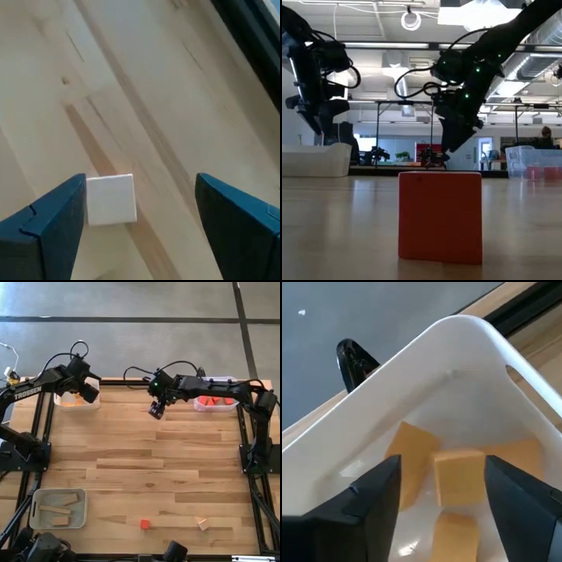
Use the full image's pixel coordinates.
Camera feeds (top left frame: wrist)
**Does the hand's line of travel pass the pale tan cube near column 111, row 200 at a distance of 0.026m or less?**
no

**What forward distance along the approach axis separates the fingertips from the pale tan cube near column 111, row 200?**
0.051m

